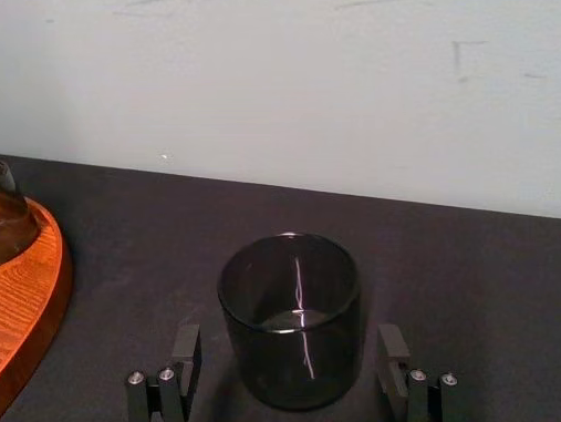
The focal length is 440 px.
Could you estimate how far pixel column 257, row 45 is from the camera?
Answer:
13.1 inches.
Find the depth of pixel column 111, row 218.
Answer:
14.9 inches.
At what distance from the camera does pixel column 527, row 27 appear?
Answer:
10.4 inches.
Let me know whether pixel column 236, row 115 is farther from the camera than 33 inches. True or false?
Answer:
False.
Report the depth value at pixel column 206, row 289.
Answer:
11.4 inches.
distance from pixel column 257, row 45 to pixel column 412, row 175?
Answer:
6.2 inches.
